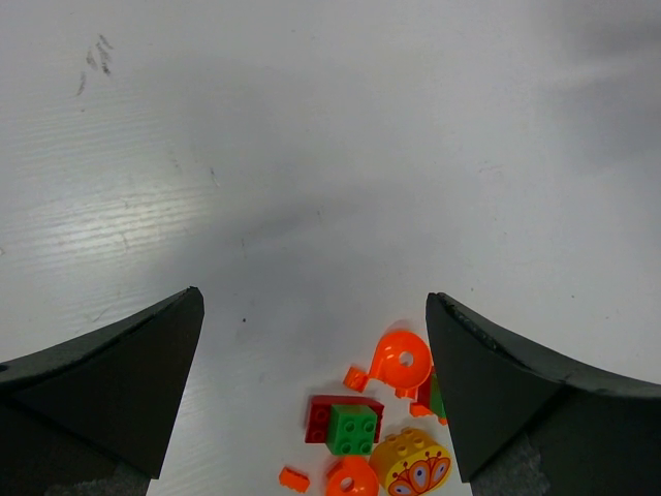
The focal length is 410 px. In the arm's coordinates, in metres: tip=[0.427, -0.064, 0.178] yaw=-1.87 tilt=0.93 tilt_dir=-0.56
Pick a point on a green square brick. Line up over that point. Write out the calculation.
Green square brick: at (352, 426)
Going straight down, the gripper lands at: (252, 273)
Offset right in the image ≈ 0.071 m
Offset up in the image ≈ -0.113 m
Image right, in the arm's axes = (cos(yaw), sin(yaw)) = (cos(-1.87), sin(-1.87)) = (-0.295, -0.956)
Image up, in the arm's axes = (-sin(yaw), cos(yaw)) = (0.956, -0.295)
Move = offset right × image right + offset up × image up = 0.071 × (-0.295, -0.956) + (-0.113) × (0.956, -0.295) = (-0.129, -0.035) m
New position = tip + move = (0.427, -0.064) + (-0.129, -0.035) = (0.298, -0.099) m
Distance to move = √((-0.129)² + (-0.035)²) = 0.134 m
Lined up already (within 0.02 m)? 0.134 ≥ 0.02, so no
